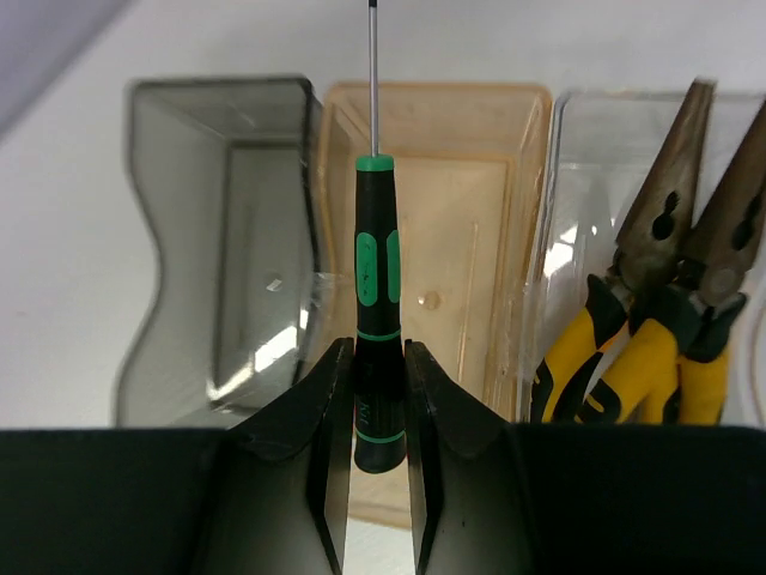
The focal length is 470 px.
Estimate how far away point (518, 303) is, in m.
0.18
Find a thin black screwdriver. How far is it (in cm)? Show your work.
Position in the image: (378, 359)
Opposite edges: (356, 236), (397, 236)
Size in pixels = 397 - 356 = 41 px
Physical size: about 1.2 cm
Depth = focal length * physical size / size in pixels = 470 * 1.2 / 41 = 13.8 cm
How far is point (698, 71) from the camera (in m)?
0.20
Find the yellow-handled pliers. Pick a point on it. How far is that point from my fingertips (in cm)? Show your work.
Where the fingertips would meet: at (379, 351), depth: about 14.9 cm
Yellow-handled pliers: at (658, 221), depth: about 15.6 cm
Forward = object depth - fingertip depth = 15.6 - 14.9 = 0.7 cm
Right of the fingertips: about 9.3 cm
Down from the fingertips: about -4.2 cm
Distance = sqrt(forward^2 + right^2 + down^2) = sqrt(0.7^2 + 9.3^2 + (-4.2)^2) = 10.2 cm
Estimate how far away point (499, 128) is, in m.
0.19
